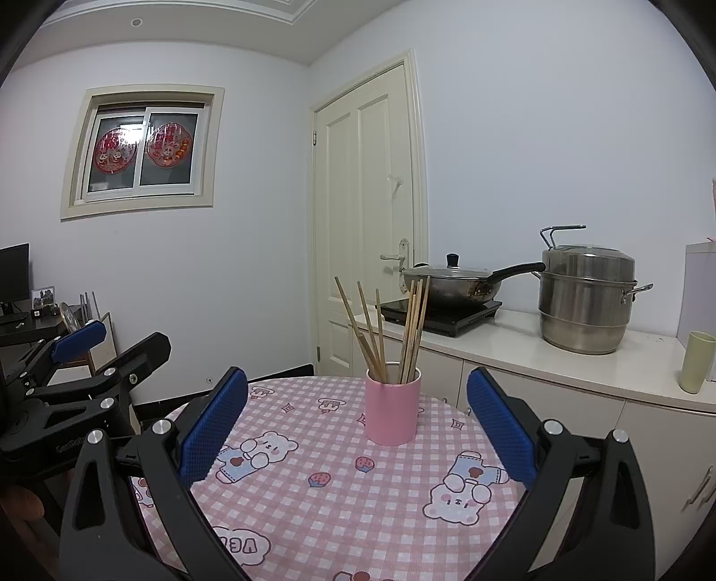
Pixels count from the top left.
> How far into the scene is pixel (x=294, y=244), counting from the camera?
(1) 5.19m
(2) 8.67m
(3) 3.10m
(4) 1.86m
4
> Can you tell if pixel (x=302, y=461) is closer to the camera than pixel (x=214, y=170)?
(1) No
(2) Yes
2
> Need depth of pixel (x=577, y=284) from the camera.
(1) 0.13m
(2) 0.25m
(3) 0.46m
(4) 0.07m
3
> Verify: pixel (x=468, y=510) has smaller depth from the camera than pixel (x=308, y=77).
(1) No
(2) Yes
2
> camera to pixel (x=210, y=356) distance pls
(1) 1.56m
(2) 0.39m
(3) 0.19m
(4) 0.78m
1
